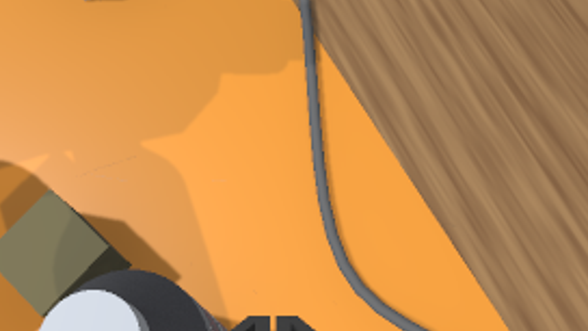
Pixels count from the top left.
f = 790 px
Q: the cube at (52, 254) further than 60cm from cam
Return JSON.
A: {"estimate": false}
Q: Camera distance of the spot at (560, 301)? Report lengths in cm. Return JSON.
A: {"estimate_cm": 34.2}
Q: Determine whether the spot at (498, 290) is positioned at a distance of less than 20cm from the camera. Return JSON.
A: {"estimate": false}
